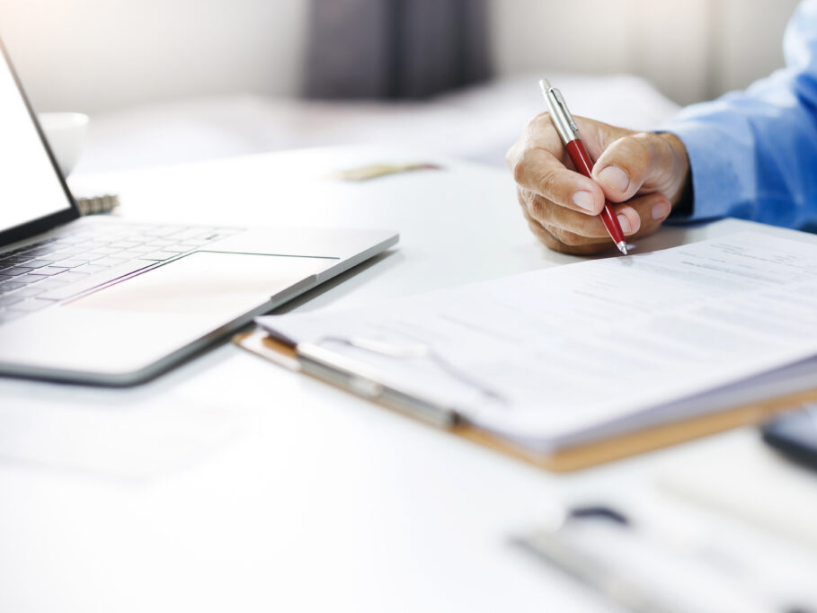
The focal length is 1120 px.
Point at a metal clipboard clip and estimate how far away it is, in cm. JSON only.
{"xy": [380, 382], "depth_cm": 52.0}
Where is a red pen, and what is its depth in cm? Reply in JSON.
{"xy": [579, 154], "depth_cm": 75.8}
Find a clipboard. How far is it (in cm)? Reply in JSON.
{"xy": [587, 449], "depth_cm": 47.3}
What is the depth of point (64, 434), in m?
0.515
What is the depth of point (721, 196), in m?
0.832
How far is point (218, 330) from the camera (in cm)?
58.9
